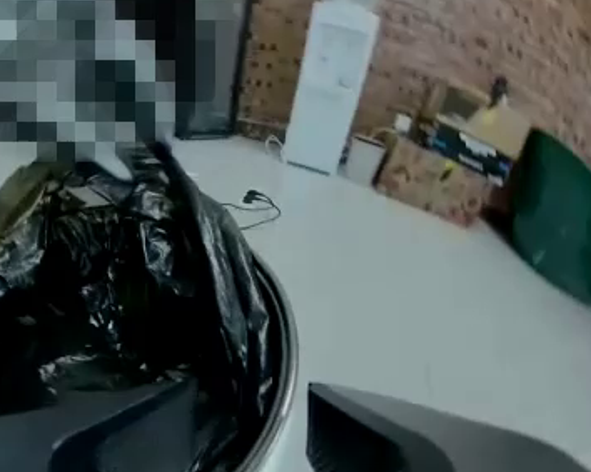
depth check: pixel x=331, y=104 vs pixel x=471, y=316, which is farther

Pixel x=331, y=104.

Compute the depth of pixel x=328, y=289 in camera coordinates.

About 0.64m.

I'm checking: pixel x=229, y=160 further than 0.5m from the camera?

Yes.

